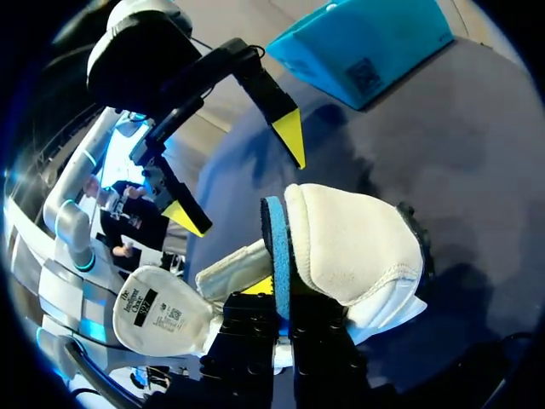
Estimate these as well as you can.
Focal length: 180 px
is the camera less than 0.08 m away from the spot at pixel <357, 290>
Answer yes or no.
Yes.
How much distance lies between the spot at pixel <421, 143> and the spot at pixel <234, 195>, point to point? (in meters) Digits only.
0.372
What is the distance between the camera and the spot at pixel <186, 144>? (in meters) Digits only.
1.722
